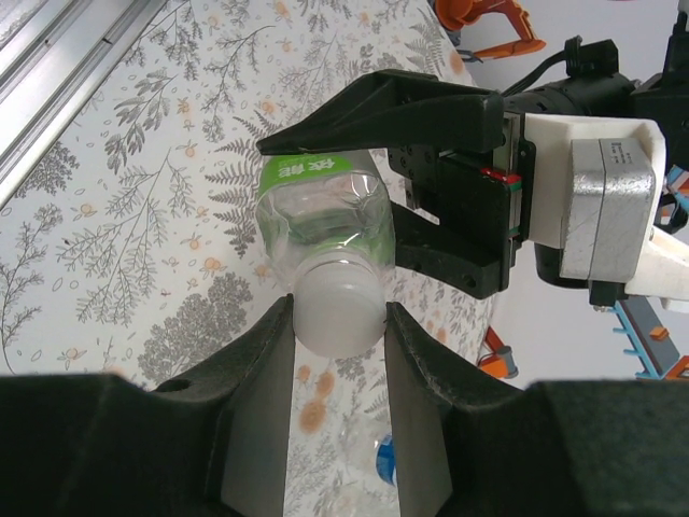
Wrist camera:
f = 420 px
Input: Compute the depth of point (168, 149) in camera coordinates. In mm, please. No need to be exact. Digits only.
Output: 392
Input: the depth at point (238, 502) (mm)? No need to be exact. Digits only.
Output: 74
Input: Please tell me the depth of the whitish cap at (336, 306) as seen from the camera. In mm, please. No need to be exact. Digits only.
Output: 139
